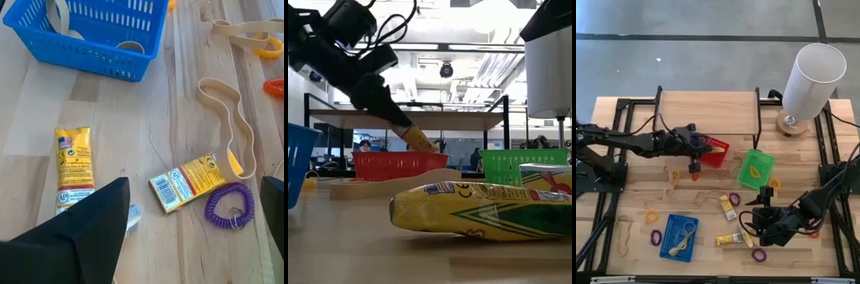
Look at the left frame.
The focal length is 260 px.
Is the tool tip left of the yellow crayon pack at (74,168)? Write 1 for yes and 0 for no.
0
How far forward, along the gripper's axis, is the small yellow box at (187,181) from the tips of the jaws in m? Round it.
around 0.13 meters
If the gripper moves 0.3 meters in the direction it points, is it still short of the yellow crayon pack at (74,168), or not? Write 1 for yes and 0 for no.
0
